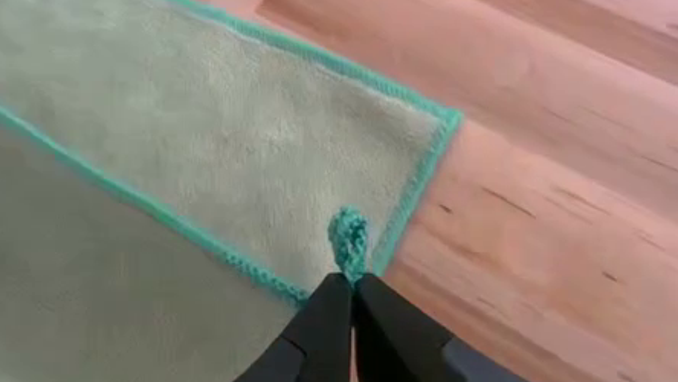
1. More than 11cm between the camera and the point at (48, 216)?
A. No
B. Yes
B
2. Which one is more distant from the lens: the point at (342, 381) or the point at (385, 78)?
A. the point at (385, 78)
B. the point at (342, 381)
A
3. Next, the distance between the point at (365, 208) and the point at (316, 12).
A. 16.2cm
B. 2.3cm
C. 4.5cm
D. 8.5cm
D
4. For the log: distance between the point at (92, 81) and the point at (342, 381)?
A. 34.8cm
B. 20.1cm
B
5. Let me know the depth of the point at (141, 14).
A. 40.8cm
B. 75.7cm
C. 21.9cm
C
6. Camera-to-point at (365, 208) range?
A. 57.5cm
B. 32.9cm
C. 18.8cm
C
